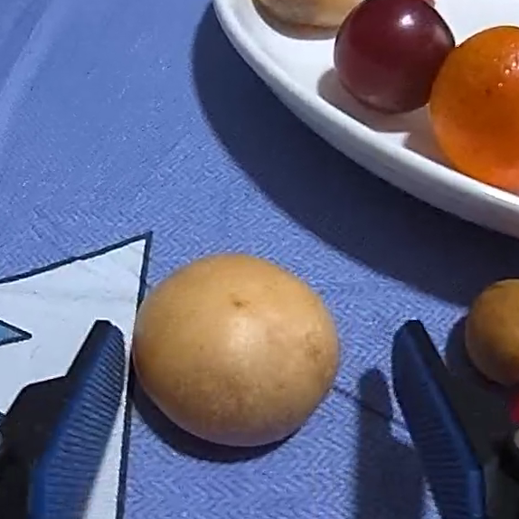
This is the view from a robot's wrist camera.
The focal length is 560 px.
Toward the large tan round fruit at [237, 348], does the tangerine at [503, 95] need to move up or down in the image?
down
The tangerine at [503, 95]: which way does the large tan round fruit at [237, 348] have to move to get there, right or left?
right
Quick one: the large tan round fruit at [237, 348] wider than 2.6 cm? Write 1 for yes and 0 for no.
1
